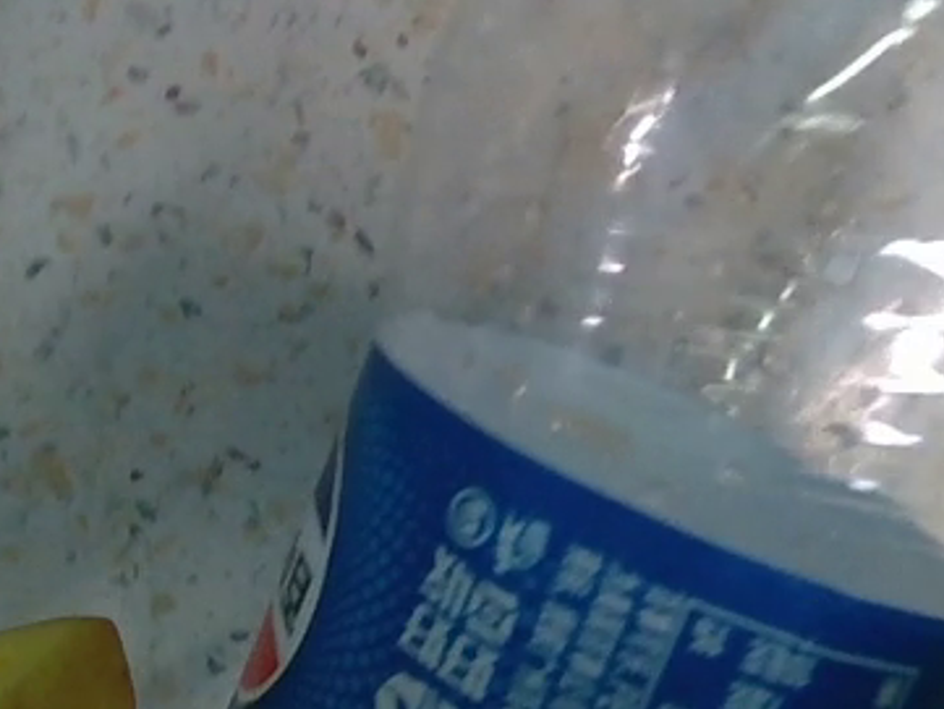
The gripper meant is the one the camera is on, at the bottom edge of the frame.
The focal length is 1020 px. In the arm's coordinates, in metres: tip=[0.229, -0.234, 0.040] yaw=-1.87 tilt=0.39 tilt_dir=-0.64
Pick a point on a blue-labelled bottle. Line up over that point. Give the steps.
Blue-labelled bottle: pixel (655, 699)
Spot straight below the gripper: (539, 678)
Offset right in the picture ≈ 0.003 m
Offset up in the picture ≈ 0.014 m, ignoring height (the point only appears below the landing spot because of the viewpoint)
Picture right, in the arm's axes = (cos(yaw), sin(yaw)) = (cos(-1.87), sin(-1.87)) = (-0.295, -0.956)
Picture up, in the arm's axes = (-sin(yaw), cos(yaw)) = (0.956, -0.295)
Move = offset right × picture right + offset up × picture up = 0.003 × (-0.295, -0.956) + 0.014 × (0.956, -0.295) = (0.012, -0.007) m
Target = tip + move = (0.229, -0.234) + (0.012, -0.007) = (0.241, -0.241) m
Distance to move = √(0.012² + (-0.007)²) = 0.014 m
Lined up before moving (within 0.02 m)? 0.014 < 0.02, so yes
